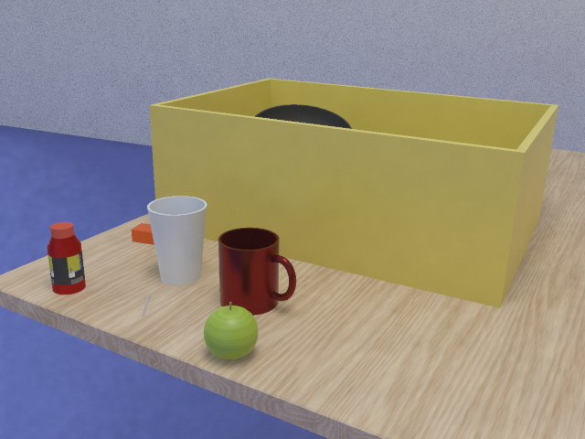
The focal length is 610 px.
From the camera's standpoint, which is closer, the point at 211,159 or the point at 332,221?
the point at 332,221

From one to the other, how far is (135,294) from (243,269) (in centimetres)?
18.0

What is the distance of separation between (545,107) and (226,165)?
1.912 ft

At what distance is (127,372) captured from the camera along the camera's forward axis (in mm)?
1772

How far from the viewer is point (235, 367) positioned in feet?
2.303

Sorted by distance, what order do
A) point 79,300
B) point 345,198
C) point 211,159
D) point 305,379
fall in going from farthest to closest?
1. point 211,159
2. point 345,198
3. point 79,300
4. point 305,379

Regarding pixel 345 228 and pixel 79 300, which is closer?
pixel 79 300

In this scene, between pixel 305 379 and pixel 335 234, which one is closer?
pixel 305 379

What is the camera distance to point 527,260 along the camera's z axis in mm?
997

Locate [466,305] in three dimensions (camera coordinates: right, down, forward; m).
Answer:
(0.242, 0.119, 0.851)

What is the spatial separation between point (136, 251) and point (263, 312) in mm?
295

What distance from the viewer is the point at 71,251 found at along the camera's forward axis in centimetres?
84.1

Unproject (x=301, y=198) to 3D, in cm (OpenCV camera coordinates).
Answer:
(1.3, -3.3, 94.1)

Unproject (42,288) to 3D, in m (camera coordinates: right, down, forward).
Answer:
(-0.357, 0.099, 0.874)

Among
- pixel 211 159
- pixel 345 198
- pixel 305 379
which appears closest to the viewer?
pixel 305 379

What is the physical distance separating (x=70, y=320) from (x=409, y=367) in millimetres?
439

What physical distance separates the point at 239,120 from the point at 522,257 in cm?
51.0

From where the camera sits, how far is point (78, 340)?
192.7cm

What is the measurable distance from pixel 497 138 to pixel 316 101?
0.382m

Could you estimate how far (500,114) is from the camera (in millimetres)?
1139

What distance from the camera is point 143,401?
164.9 cm

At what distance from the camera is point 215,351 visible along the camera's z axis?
696 mm

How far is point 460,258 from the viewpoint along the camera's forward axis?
849 millimetres
